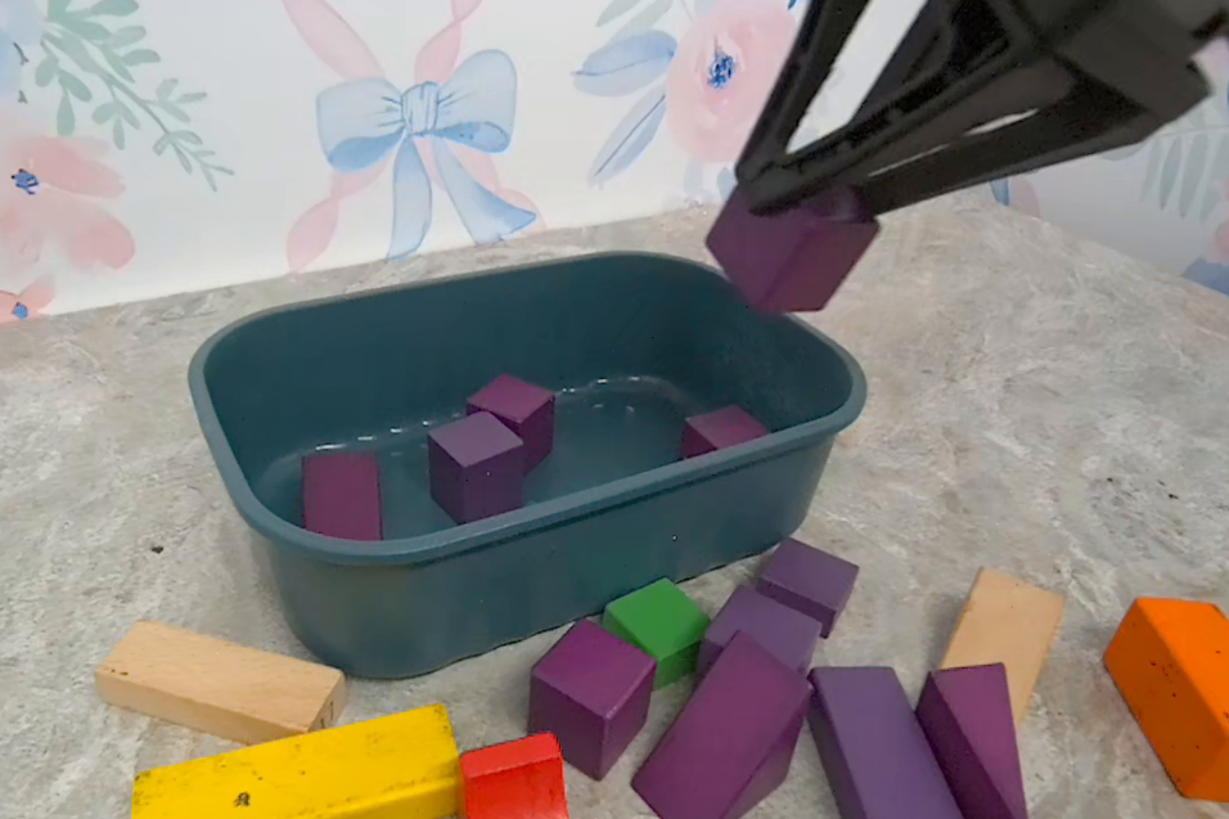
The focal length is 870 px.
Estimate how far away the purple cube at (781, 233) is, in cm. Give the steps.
Physical span ~ 3.6 cm
Edge pixels: (731, 196), (844, 279)
Span in the image = sqrt((844 - 731)**2 + (279 - 196)**2) = 140 px
Depth = focal length * physical span / span in the image = 870 * 3.6 / 140 = 22.4 cm
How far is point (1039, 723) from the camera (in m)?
0.294
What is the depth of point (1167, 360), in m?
0.505
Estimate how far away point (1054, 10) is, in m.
0.154
